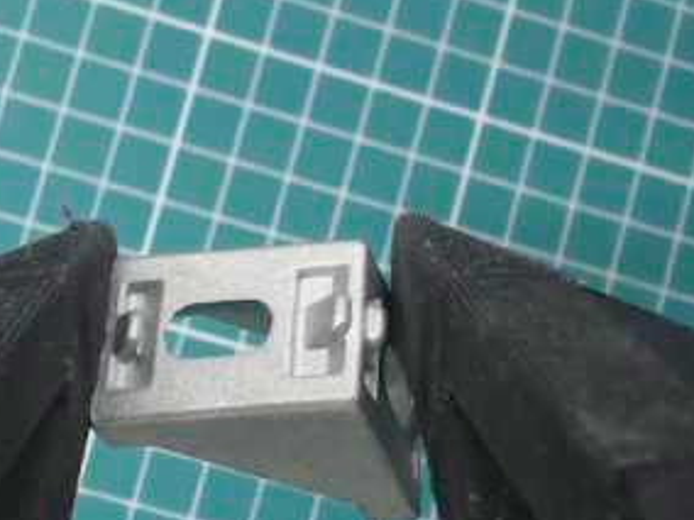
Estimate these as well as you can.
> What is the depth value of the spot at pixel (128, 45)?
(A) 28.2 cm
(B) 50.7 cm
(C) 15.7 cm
A
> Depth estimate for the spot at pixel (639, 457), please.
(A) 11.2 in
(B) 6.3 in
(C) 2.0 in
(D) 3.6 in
D
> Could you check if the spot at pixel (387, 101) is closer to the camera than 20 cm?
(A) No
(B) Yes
A
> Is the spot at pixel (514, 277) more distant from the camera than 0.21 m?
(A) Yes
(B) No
B
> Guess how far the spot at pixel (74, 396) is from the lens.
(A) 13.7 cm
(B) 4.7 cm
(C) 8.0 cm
A
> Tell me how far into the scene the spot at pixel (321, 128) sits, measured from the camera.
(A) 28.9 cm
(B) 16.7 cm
A
